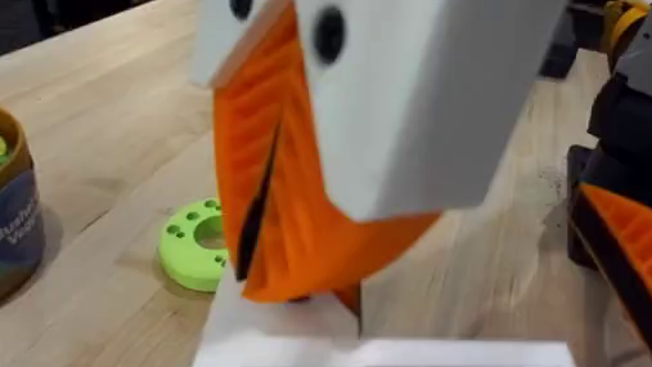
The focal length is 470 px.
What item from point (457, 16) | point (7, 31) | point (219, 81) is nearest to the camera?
point (457, 16)

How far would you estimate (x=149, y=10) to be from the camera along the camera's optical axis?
78.5cm

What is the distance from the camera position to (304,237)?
11.5 centimetres

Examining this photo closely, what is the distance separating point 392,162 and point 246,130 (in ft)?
0.243

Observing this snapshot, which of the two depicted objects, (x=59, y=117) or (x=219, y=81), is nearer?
(x=219, y=81)

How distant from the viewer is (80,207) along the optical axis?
409mm

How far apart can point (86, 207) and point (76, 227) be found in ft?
0.077

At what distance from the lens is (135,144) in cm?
48.7

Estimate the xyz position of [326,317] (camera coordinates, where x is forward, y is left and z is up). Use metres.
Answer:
(0.106, 0.000, -0.030)

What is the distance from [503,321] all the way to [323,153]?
298mm

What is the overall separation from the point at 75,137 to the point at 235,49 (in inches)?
16.68

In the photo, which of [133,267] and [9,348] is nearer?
[9,348]

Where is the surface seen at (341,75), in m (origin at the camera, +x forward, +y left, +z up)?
(0.088, -0.003, 0.020)

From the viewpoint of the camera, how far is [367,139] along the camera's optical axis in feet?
0.278

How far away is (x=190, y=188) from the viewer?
43.8 cm

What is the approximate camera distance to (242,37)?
0.128 metres

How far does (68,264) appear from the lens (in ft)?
1.184

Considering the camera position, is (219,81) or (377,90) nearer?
(377,90)

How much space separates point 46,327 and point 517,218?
384 mm

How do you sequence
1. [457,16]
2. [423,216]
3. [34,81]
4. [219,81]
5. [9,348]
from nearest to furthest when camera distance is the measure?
[457,16], [423,216], [219,81], [9,348], [34,81]

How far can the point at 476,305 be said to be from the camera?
34.9 cm

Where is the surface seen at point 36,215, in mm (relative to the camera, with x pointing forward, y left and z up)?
(335, 197, -22)

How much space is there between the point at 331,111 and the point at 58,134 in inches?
19.09
